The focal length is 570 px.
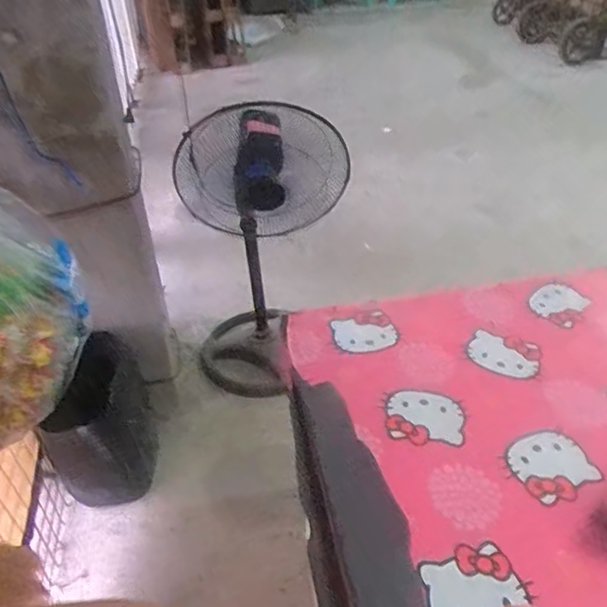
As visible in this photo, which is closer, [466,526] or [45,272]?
[466,526]

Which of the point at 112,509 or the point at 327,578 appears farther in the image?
the point at 112,509

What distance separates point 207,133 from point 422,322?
0.878m

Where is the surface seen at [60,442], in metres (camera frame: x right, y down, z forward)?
(-0.580, 0.333, 1.363)

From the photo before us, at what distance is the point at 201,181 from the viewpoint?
1485mm

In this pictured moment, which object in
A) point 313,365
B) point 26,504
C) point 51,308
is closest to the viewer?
point 313,365

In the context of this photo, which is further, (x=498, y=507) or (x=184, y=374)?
(x=184, y=374)

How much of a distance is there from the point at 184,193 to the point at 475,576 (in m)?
1.304

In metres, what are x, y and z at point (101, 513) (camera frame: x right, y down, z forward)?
(-0.555, 0.576, 1.567)

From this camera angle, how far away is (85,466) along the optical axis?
143.9cm

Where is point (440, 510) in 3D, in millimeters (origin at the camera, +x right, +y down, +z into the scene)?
(124, 187, 515)

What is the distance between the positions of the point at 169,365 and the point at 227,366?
0.271m

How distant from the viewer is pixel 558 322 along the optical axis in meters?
0.727

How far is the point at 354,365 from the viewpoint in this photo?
66.9cm

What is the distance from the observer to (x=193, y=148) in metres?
1.393

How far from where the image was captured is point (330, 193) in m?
1.582

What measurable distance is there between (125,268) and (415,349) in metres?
1.124

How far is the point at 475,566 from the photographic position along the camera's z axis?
47.5 cm

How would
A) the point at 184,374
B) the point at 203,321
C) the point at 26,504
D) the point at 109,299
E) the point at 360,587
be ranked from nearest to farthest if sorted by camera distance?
the point at 360,587 < the point at 26,504 < the point at 109,299 < the point at 184,374 < the point at 203,321

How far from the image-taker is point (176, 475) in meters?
1.644

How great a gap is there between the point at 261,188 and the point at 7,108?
0.624m

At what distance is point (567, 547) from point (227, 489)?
4.032 ft

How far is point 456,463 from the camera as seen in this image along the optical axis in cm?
55.6
